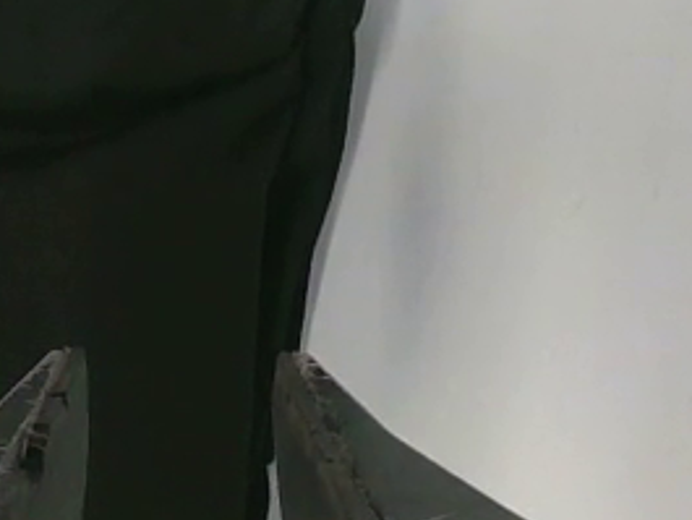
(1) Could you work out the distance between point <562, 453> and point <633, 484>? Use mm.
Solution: 19 millimeters
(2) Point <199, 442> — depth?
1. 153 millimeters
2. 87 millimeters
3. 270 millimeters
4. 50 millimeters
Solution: 3
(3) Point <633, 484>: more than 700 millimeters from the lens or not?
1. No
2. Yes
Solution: 1
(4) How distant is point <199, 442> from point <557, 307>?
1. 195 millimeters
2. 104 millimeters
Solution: 2
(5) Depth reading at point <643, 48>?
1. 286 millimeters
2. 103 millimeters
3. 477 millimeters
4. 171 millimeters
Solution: 1
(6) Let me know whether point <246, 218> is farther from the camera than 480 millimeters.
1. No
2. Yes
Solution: 1
